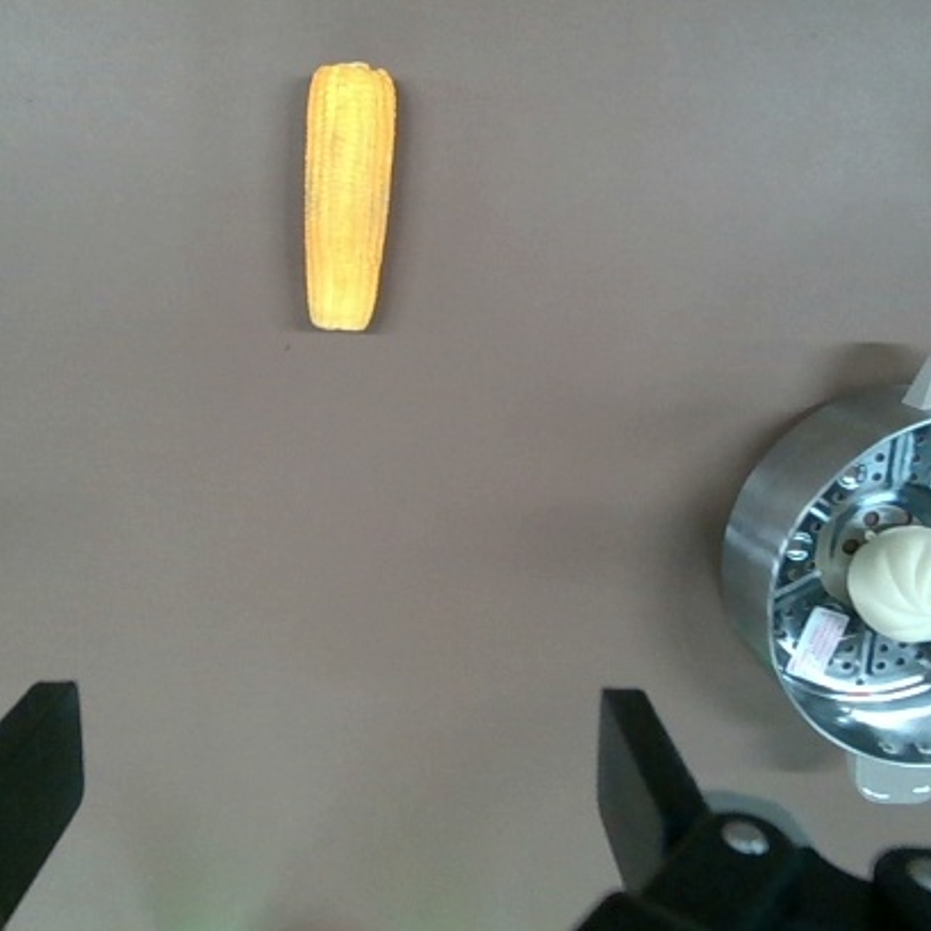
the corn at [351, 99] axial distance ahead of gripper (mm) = 352
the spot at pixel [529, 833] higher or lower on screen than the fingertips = lower
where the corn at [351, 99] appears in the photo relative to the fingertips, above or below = above
